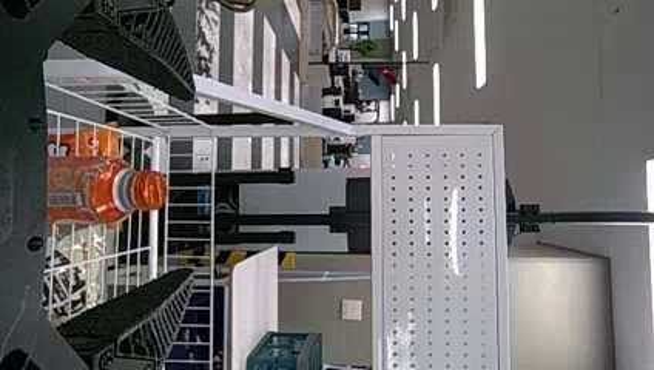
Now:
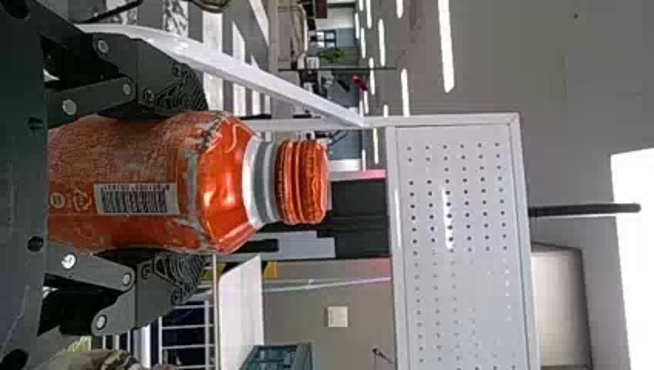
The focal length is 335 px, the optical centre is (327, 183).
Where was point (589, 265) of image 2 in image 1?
[618, 275]
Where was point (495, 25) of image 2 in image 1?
[532, 19]
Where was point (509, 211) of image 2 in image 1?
[488, 219]
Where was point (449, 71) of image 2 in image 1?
[481, 67]
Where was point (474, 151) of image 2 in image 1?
[456, 161]
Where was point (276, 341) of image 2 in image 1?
[290, 329]
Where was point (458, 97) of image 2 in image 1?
[490, 95]
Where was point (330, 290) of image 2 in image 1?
[345, 283]
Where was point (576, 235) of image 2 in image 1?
[604, 242]
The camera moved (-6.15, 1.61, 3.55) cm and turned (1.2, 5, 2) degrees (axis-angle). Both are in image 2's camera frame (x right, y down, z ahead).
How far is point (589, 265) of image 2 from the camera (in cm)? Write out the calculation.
In image 1: (618, 275)
Lens distortion: small
With the camera's turn undone = (618, 275) rotated by (-1.2, -5, -2) degrees = (574, 267)
Shift in x = 574 − 589 = -15 px
Pixels from centre = 574 − 327 = 247 px
Depth = (focal length × move right − pixels from centre × move ahead) / shift = (335 × (-6.15) − 247 × 3.55) / (-15) = (-2060.25 − 876.85) / (-15) = -2937.1 / (-15) = 195.8 cm
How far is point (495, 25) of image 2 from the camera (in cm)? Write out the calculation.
In image 1: (532, 19)
Lens distortion: small
With the camera's turn undone = (532, 19) rotated by (-1.2, -5, -2) degrees = (487, 29)
Shift in x = 487 − 495 = -8 px, too small to triangulate
Estimated depth ≈ 300.5 cm
